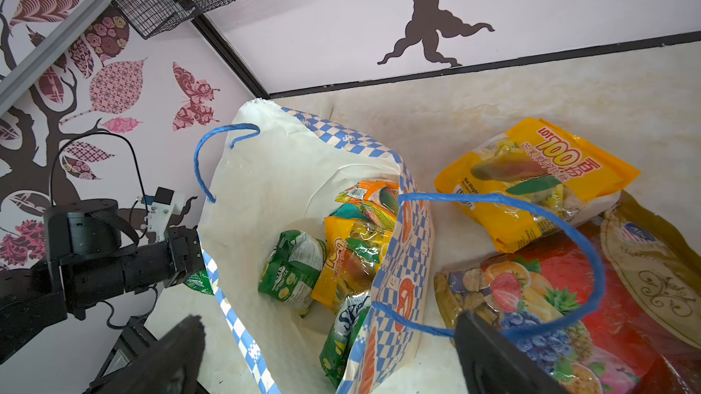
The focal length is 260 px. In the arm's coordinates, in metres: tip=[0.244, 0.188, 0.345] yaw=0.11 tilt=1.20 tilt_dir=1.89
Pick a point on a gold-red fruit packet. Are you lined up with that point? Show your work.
Gold-red fruit packet: at (571, 299)
Where the gripper would land if lowered vertically: (452, 380)
Error right in the image ≈ 0.139 m
Error up in the image ≈ 0.055 m
Image right, in the arm's axes = (cos(yaw), sin(yaw)) = (cos(0.11), sin(0.11)) = (0.994, 0.110)
Image up, in the arm's axes = (-sin(yaw), cos(yaw)) = (-0.110, 0.994)
Move = error right × image right + error up × image up = 0.139 × (0.994, 0.110) + 0.055 × (-0.110, 0.994) = (0.132, 0.070) m
Goal = tip + move = (0.244, 0.188) + (0.132, 0.070) = (0.376, 0.258) m
Length of the move = √(0.132² + 0.070²) = 0.149 m
Lined up (within 0.02 m)? 0.149 ≥ 0.02, so no
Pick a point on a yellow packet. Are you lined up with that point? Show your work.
Yellow packet: at (531, 182)
Where the gripper would land if lowered vertically: (452, 380)
Error right in the image ≈ 0.156 m
Error up in the image ≈ 0.178 m
Image right, in the arm's axes = (cos(yaw), sin(yaw)) = (cos(0.11), sin(0.11)) = (0.994, 0.110)
Image up, in the arm's axes = (-sin(yaw), cos(yaw)) = (-0.110, 0.994)
Move = error right × image right + error up × image up = 0.156 × (0.994, 0.110) + 0.178 × (-0.110, 0.994) = (0.135, 0.194) m
Goal = tip + move = (0.244, 0.188) + (0.135, 0.194) = (0.379, 0.382) m
Length of the move = √(0.135² + 0.194²) = 0.236 m
Lined up (within 0.02 m)? 0.236 ≥ 0.02, so no
